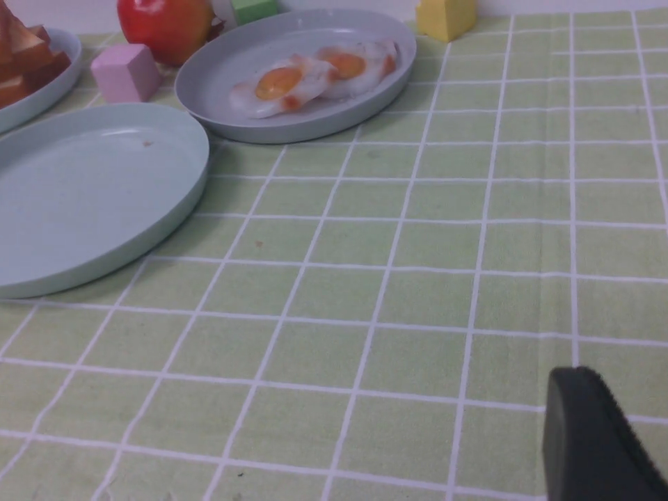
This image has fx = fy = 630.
Input: is the surface at (515, 435) behind the surface at (244, 146) depth-wise
Output: No
Input: Distance of the surface at (120, 408) from camera < 0.4m?
Output: Yes
Input: Looking at this photo, what's the depth of the surface at (552, 270) in meters? Tell me briefly.
Output: Somewhere near 0.312m.
Input: If you measured from the camera, would the surface at (481, 178) or the surface at (1, 412) be closer? Tell me briefly.
Output: The surface at (1, 412) is nearer.
Input: Camera distance of the surface at (427, 230) in meters? Tell me briefly.
Output: The surface at (427, 230) sits about 0.353m away.
Input: Report the point-to-point distance between the surface at (427, 230) and the surface at (481, 178). Measure in meters. Tell me briefly.
Output: About 0.056m apart.
Input: Not the pixel distance, the real one: how far is the surface at (515, 435) from the surface at (244, 146) in meters? Tell me briefly.
Output: Roughly 0.286m.
